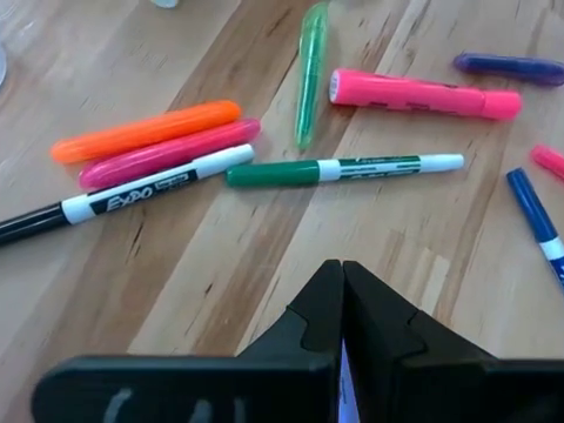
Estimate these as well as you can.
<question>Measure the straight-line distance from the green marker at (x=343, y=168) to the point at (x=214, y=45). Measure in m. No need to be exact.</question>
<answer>Estimated: 0.10 metres.</answer>
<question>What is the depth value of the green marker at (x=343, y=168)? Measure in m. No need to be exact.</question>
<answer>It's about 0.20 metres away.</answer>
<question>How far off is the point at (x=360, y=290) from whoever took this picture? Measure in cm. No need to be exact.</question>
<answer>The point at (x=360, y=290) sits about 8 centimetres away.</answer>
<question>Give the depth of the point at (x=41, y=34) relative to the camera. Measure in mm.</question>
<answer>It's roughly 199 millimetres from the lens.</answer>
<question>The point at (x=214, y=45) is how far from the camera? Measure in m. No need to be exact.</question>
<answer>Its depth is about 0.21 metres.</answer>
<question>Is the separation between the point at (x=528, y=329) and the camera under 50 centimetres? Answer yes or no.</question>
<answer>yes</answer>
